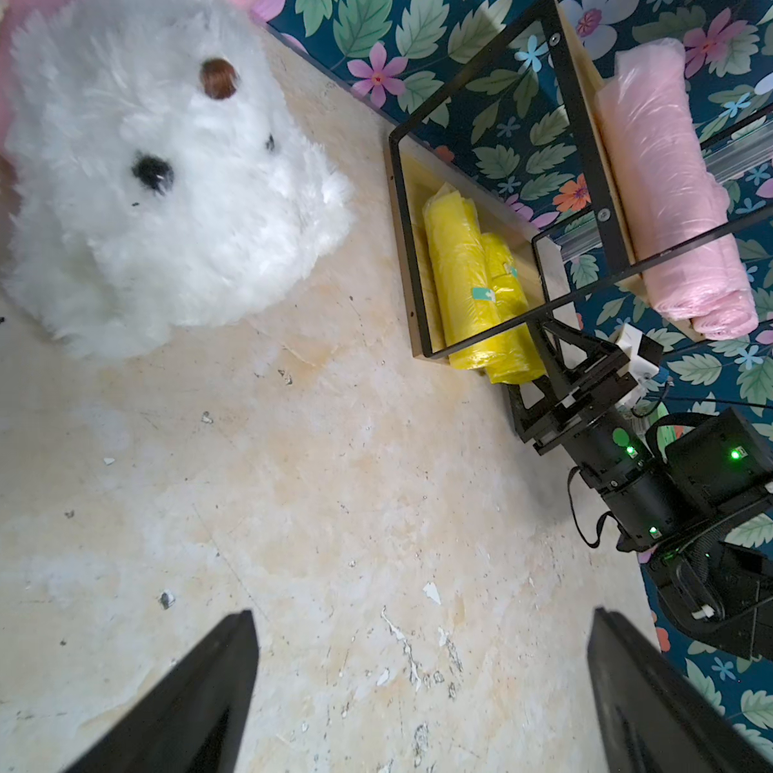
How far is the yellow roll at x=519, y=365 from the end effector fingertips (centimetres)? 32.2
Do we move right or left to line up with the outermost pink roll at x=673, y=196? right
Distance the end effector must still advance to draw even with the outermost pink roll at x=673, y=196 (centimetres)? 22.2
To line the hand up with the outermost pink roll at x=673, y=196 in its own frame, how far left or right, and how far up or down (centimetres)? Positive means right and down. (14.8, -6.7)
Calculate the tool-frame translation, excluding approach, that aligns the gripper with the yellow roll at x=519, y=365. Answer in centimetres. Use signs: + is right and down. (8.0, 7.4)
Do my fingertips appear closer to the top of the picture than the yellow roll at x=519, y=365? no
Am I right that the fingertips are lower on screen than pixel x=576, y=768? no
